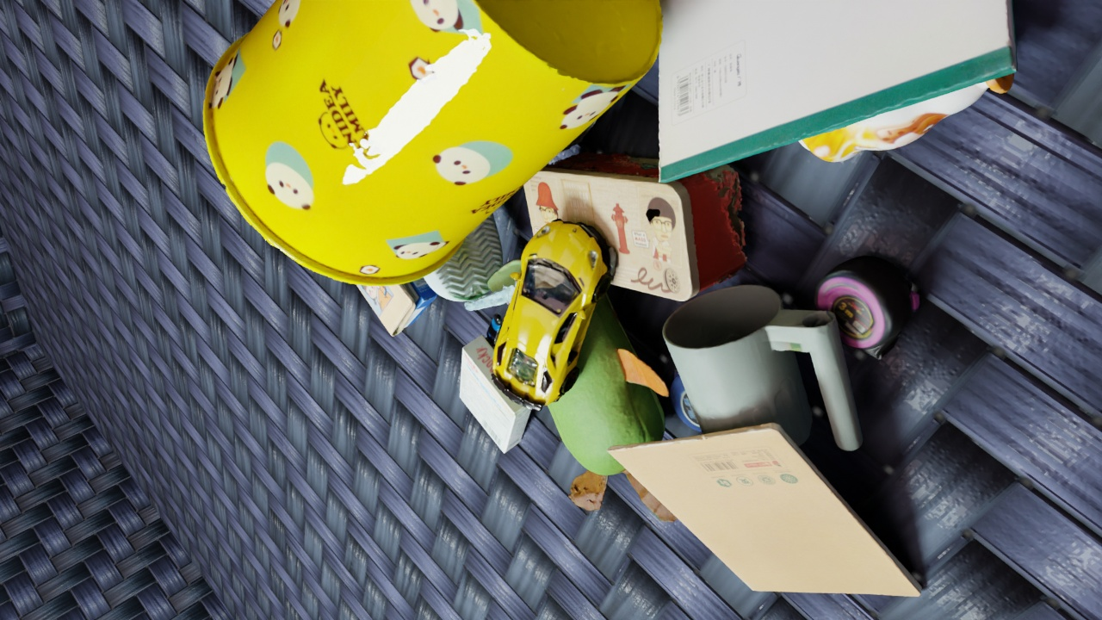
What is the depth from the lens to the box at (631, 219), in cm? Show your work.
Edge pixels: (528, 214), (744, 237)
Actual span across the line of sight ≈ 16.3 cm
Span in pixels = √((744 − 528)² + (237 − 214)²) = 217 px
Focal length ≈ 790 px
Distance from the camera = focal length × actual span ÷ span in pixels = 790 × 16.3 ÷ 217 = 59.3 cm
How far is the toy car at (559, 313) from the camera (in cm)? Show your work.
Edge pixels: (574, 222), (510, 397)
Actual span across the line of sight ≈ 14.1 cm
Span in pixels = √((574 − 510)² + (397 − 222)²) = 186 px
Distance from the camera = focal length × actual span ÷ span in pixels = 790 × 14.1 ÷ 186 = 59.9 cm
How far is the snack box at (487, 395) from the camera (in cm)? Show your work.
Edge pixels: (461, 350), (520, 441)
Actual span across the line of sight ≈ 11.2 cm
Span in pixels = √((520 − 461)² + (441 − 350)²) = 108 px
Distance from the camera = focal length × actual span ÷ span in pixels = 790 × 11.2 ÷ 108 = 81.9 cm
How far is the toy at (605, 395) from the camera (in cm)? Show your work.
Edge pixels: (605, 295), (674, 520)
Actual span across the line of sight ≈ 20.3 cm
Span in pixels = √((674 − 605)² + (520 − 295)²) = 235 px
Distance from the camera = focal length × actual span ÷ span in pixels = 790 × 20.3 ÷ 235 = 68.2 cm
